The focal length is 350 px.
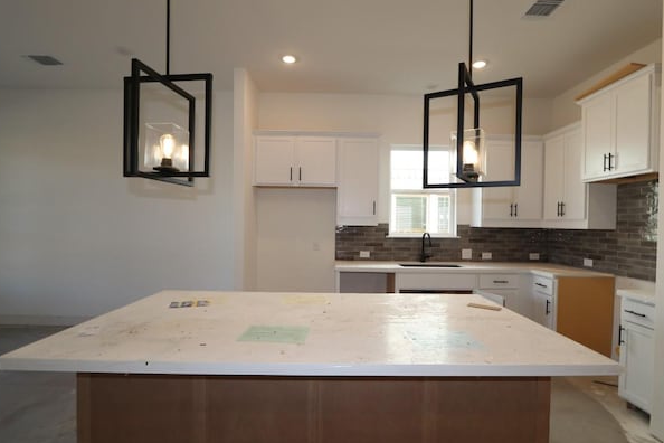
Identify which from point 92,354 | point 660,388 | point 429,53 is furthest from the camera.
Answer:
point 429,53

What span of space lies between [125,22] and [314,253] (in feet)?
9.35

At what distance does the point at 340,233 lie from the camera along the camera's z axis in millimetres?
4284

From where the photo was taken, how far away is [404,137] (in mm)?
4289

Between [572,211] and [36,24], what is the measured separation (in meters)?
5.06

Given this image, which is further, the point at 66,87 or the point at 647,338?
the point at 66,87

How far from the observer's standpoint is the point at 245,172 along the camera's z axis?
3.71 metres

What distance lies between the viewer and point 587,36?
2.86 m

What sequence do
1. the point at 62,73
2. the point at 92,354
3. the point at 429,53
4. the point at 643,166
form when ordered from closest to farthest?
the point at 92,354
the point at 643,166
the point at 429,53
the point at 62,73

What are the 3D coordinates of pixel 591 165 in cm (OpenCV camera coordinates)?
(228, -49, 305)

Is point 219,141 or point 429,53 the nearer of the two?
point 429,53

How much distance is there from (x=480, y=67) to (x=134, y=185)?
13.6ft

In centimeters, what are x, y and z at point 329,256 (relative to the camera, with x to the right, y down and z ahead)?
(-3, 43, 434)

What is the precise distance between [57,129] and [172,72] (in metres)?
1.88

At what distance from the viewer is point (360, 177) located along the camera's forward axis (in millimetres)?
3957

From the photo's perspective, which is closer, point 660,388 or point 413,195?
point 660,388

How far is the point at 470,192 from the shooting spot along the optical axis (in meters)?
4.31

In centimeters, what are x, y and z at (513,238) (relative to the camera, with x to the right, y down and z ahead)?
(221, 21, 426)

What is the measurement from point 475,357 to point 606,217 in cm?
299

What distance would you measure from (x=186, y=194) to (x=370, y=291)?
2543 millimetres

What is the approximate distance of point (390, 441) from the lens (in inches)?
54.7

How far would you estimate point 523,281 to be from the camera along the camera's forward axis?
3.69 meters

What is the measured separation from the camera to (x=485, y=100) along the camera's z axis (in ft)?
14.1
